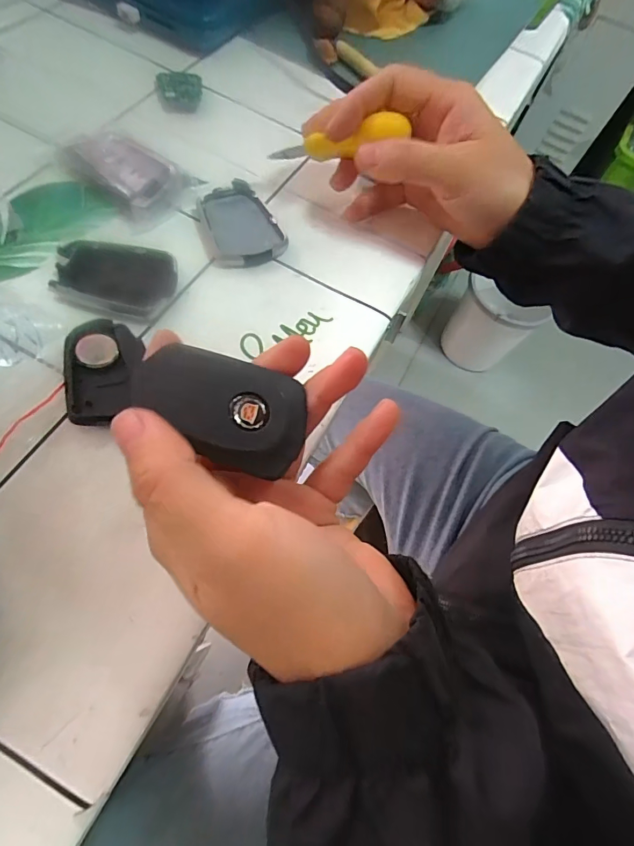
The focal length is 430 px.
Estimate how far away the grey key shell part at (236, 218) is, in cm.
25.0
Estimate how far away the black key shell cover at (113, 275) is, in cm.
21.9
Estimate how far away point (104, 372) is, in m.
0.194
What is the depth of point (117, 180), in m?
0.241
